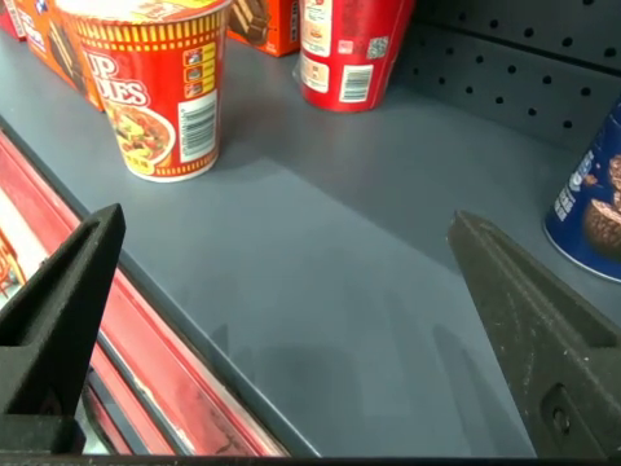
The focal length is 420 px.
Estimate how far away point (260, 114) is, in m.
0.309
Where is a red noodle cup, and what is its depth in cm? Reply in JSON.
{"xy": [352, 27], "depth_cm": 26.6}
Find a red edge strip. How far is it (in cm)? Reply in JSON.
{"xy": [214, 422], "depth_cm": 17.8}
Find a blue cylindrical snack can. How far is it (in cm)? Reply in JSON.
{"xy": [611, 219], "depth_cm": 18.2}
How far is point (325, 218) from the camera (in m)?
0.233
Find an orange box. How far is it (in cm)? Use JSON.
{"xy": [265, 31], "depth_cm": 39.0}
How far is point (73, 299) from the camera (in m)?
0.086
